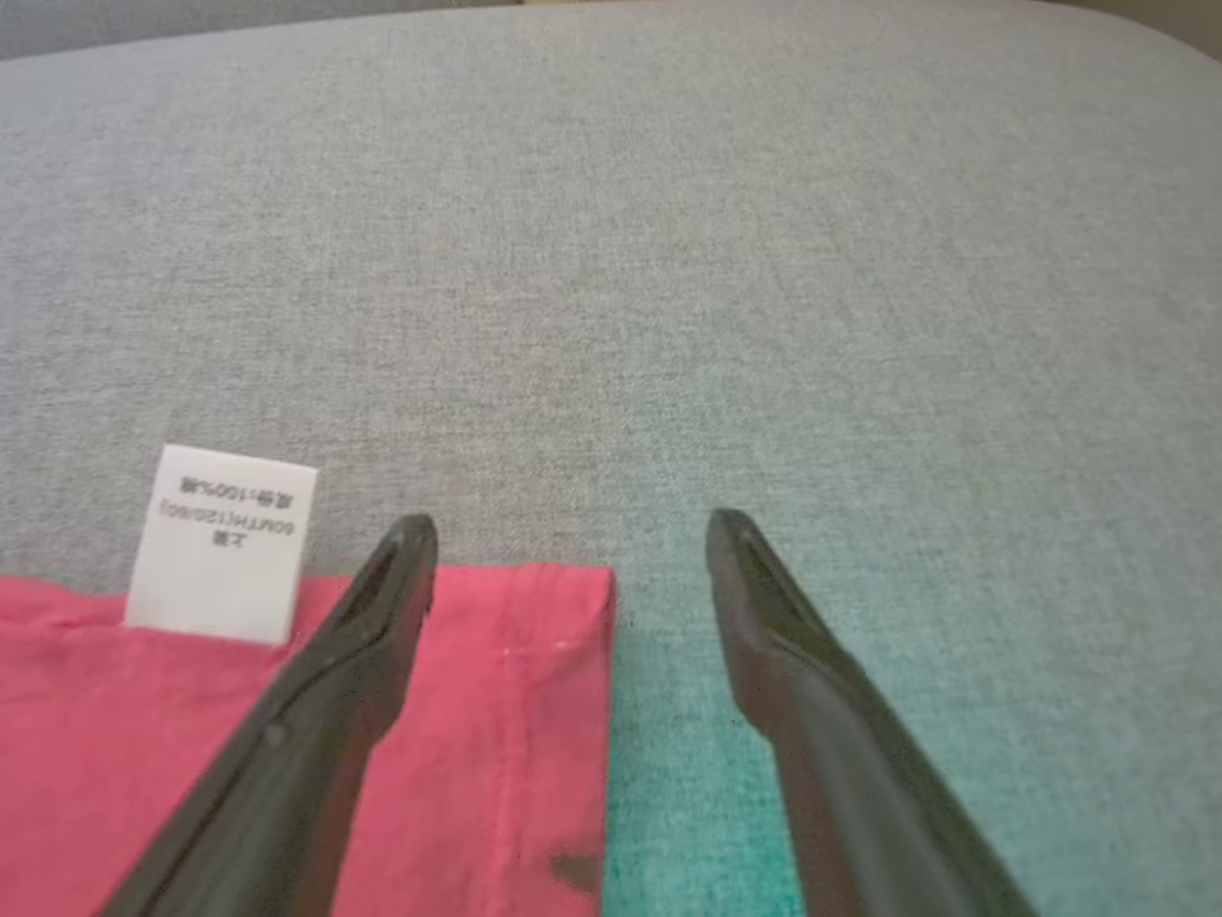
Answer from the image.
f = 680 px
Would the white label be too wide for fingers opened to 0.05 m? No.
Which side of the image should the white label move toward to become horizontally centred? Right.
